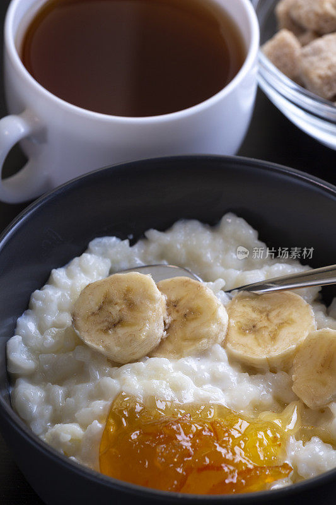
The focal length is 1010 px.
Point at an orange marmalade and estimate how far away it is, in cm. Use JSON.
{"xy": [194, 447], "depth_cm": 29.0}
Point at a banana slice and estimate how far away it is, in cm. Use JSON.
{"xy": [121, 316], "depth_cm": 31.9}
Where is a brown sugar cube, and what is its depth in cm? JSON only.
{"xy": [284, 52], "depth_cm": 42.3}
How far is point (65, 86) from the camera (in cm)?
36.4
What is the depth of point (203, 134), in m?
0.356
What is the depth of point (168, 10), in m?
0.387
